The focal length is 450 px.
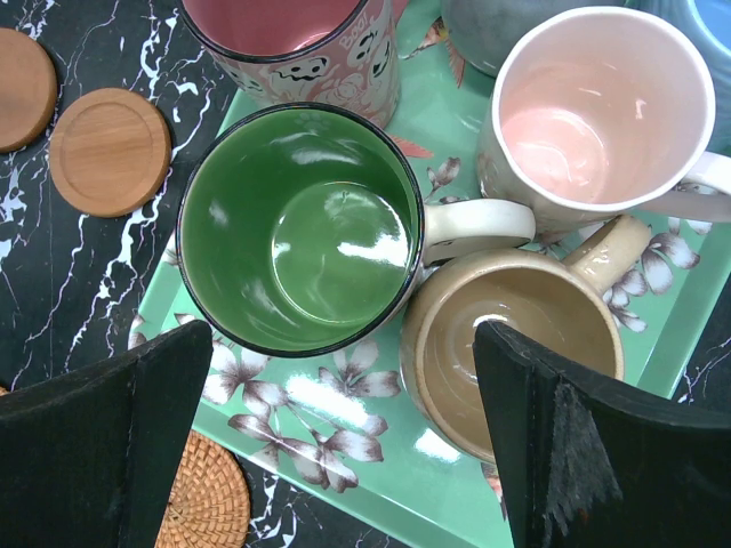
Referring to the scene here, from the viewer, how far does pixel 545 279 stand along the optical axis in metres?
0.19

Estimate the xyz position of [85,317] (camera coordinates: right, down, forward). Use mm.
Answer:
(-196, 28, 311)

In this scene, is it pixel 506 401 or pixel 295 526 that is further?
pixel 295 526

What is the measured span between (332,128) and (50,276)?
254 millimetres

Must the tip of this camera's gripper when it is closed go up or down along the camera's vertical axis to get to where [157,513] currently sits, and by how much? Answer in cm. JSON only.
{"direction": "down", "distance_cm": 4.0}

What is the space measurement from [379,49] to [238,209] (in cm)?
9.9

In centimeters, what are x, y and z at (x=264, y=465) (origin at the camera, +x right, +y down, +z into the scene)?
(-6.1, 11.3, 26.9)

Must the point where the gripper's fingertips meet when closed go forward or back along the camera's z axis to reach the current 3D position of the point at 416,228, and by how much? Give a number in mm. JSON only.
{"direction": "forward", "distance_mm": 23}

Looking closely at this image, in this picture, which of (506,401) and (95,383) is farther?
(506,401)

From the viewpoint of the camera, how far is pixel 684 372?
0.861 ft

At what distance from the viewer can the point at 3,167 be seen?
32.4 cm

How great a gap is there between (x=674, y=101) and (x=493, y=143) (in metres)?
0.08

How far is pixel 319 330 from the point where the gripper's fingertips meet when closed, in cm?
11.0

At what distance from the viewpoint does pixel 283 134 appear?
19.4 cm

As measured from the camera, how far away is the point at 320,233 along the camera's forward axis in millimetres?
277

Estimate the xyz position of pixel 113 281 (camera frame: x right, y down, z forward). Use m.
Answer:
(-0.175, 0.002, 0.309)

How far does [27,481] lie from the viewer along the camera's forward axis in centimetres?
6.5

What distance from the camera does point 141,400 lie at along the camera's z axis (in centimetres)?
9.9

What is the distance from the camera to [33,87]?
1.038 ft

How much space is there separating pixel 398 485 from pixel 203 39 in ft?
0.85

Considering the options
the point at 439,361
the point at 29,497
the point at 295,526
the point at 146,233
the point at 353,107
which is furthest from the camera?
the point at 146,233

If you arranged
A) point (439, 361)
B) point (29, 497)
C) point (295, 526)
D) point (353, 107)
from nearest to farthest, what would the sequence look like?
point (29, 497) < point (353, 107) < point (439, 361) < point (295, 526)

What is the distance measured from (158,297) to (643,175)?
0.934ft

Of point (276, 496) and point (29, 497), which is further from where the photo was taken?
point (276, 496)

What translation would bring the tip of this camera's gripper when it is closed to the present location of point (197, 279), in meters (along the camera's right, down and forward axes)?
(-0.062, -0.016, 0.036)

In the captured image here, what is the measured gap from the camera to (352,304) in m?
0.27

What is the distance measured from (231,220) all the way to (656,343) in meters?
0.25
